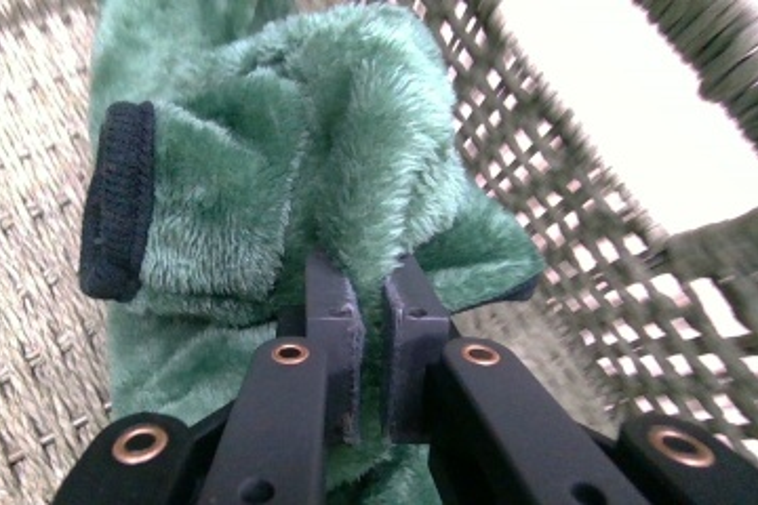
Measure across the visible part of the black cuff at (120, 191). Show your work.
Actual span ≈ 4.6 cm
Endpoints: (103, 299), (135, 104)
Span in pixels = sqrt((135 - 103)^2 + (299 - 104)^2) = 198 px
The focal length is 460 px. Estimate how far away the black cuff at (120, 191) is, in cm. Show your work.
Distance = focal length * actual span / span in pixels = 460 * 4.6 / 198 = 10.7 cm
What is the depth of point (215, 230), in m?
0.102
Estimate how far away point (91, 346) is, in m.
0.162
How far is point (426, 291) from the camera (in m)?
0.085
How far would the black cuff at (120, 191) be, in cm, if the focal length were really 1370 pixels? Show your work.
Distance = focal length * actual span / span in pixels = 1370 * 4.6 / 198 = 31.8 cm
